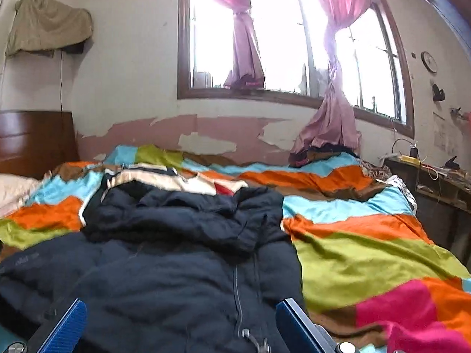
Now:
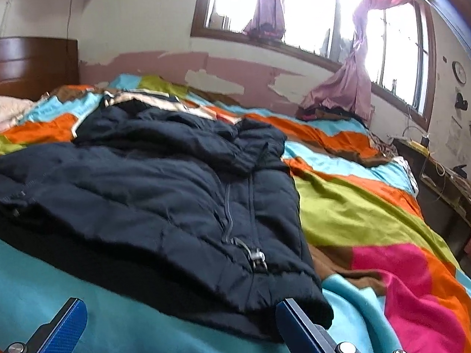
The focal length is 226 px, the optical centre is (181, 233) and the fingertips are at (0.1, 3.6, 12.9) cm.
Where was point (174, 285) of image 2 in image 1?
out of view
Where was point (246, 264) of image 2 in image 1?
out of view
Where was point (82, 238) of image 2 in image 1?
out of view
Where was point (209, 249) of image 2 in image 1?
out of view
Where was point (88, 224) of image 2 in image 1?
[123, 348]
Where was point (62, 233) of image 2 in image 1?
[96, 351]
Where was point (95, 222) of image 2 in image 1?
[128, 346]
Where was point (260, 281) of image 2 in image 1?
out of view
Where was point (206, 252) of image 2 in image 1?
out of view
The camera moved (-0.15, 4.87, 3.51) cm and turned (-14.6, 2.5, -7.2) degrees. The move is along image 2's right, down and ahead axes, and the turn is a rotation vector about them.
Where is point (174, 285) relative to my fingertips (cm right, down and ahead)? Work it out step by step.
In image 1: out of view, so can't triangulate
Depth by eye ≈ 13.4 cm
Right of the camera = (x - centre x) · depth / focal length = (174 - 181) · 13.4 / 226 = -0.4 cm
Down from the camera = (y - centre y) · depth / focal length = (285 - 233) · 13.4 / 226 = 3.1 cm
From the fingertips = (right, down, depth) - fingertips = (-0.4, 3.1, 13.4) - (0.1, 3.6, 12.9) = (-0.5, -0.5, 0.5) cm
Would closing now pinch that exact spot? maybe
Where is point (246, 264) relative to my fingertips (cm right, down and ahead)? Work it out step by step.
In image 1: out of view, so can't triangulate
Depth by eye ≈ 15.7 cm
Right of the camera ≈ 4.7 cm
Down from the camera ≈ 2.2 cm
From the fingertips = (right, down, depth) - fingertips = (4.7, 2.2, 15.7) - (0.1, 3.6, 12.9) = (4.6, -1.4, 2.8) cm
Would closing now pinch that exact spot? no
